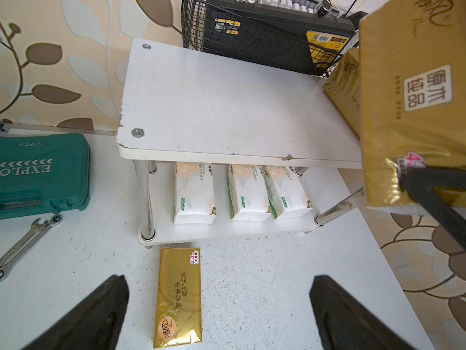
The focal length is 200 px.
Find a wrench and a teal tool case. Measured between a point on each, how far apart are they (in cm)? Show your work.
Wrench: at (0, 274), depth ≈ 36.9 cm
Teal tool case: at (6, 178), depth ≈ 40.8 cm
Offset in the image plane ≈ 17.2 cm
Depth offset = 40.8 − 36.9 = 3.9 cm
Straight-line distance = √(offset in the image plane² + depth offset²) = √(17.2² + 3.9²) = 17.6 cm
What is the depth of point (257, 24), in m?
0.320
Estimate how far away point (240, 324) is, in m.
0.431
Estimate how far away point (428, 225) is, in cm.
59.3
